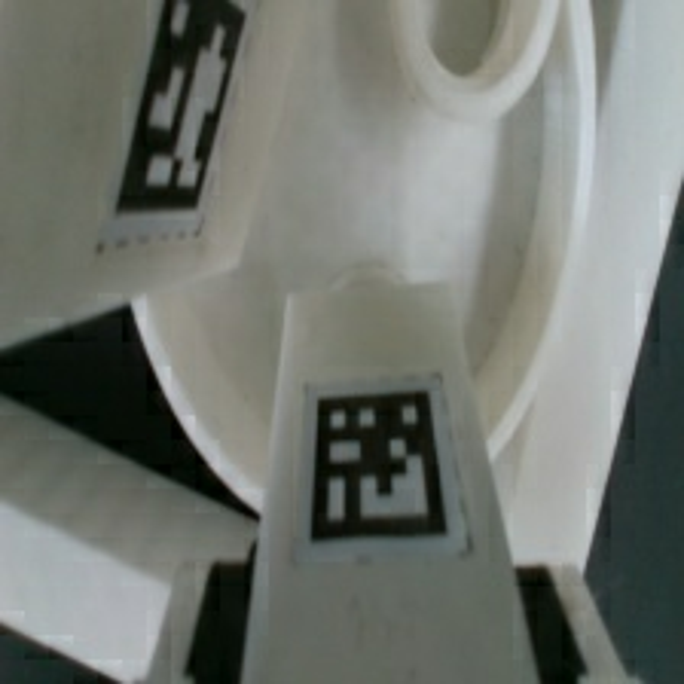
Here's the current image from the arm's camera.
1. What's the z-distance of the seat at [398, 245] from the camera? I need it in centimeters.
13.0cm
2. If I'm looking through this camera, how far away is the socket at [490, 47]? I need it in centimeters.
11.2cm
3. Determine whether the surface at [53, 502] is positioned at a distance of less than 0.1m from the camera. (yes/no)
No
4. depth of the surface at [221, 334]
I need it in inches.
5.2in
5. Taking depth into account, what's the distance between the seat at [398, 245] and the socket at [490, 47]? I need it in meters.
0.035m
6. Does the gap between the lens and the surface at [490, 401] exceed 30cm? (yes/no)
No
